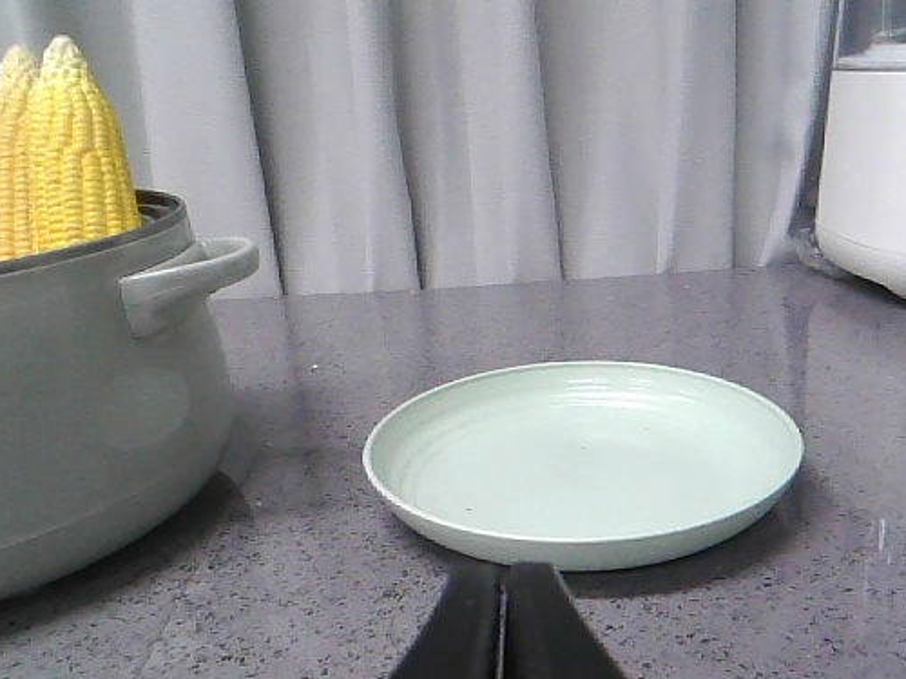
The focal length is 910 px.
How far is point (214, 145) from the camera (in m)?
0.758
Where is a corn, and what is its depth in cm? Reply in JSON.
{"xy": [37, 136], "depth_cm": 41.4}
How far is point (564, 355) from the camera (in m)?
0.622
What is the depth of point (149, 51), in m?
0.735
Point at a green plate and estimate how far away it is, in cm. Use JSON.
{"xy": [584, 455], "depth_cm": 44.4}
